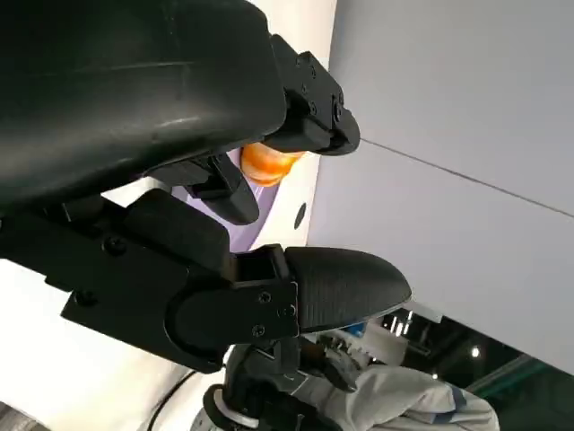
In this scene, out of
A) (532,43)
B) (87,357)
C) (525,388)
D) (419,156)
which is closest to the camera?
(87,357)

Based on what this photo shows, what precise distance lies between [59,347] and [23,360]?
0.080 feet

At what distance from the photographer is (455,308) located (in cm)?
69.1

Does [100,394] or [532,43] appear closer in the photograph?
[100,394]

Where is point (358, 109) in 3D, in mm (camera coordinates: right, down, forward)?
(103, -167, 550)

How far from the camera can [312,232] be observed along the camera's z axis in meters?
0.77

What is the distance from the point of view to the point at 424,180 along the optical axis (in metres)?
0.56

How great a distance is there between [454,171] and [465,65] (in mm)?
155

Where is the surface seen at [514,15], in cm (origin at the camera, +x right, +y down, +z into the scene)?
(24.3, -22.0, 38.1)

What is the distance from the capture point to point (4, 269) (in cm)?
16.4

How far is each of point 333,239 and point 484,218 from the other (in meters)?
0.30

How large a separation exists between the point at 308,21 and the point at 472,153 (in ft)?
0.94

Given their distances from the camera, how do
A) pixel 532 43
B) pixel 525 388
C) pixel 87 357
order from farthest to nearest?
pixel 525 388 > pixel 532 43 > pixel 87 357

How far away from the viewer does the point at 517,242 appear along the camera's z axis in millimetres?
541

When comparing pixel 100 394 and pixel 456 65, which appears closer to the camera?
pixel 100 394

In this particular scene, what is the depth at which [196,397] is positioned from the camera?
49.8 cm

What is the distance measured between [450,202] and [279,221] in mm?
274

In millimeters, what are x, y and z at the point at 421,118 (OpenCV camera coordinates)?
(185, -141, 504)

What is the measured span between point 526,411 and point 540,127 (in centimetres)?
251.5

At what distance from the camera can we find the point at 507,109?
0.44 meters

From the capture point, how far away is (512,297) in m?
0.61

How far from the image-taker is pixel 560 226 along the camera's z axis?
49.4cm
